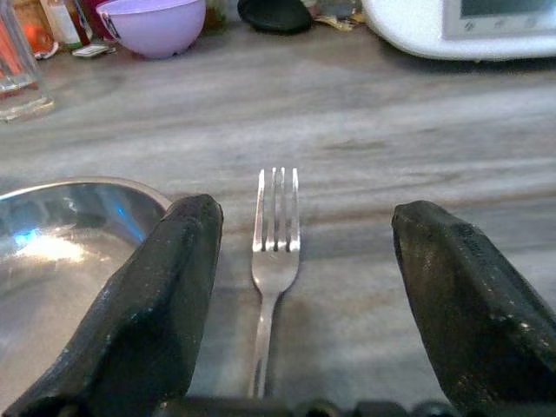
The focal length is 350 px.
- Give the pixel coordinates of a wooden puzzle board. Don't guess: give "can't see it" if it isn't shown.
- can't see it
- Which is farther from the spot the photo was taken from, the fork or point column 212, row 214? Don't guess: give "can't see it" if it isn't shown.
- the fork
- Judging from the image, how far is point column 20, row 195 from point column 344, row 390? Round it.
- about 17 cm
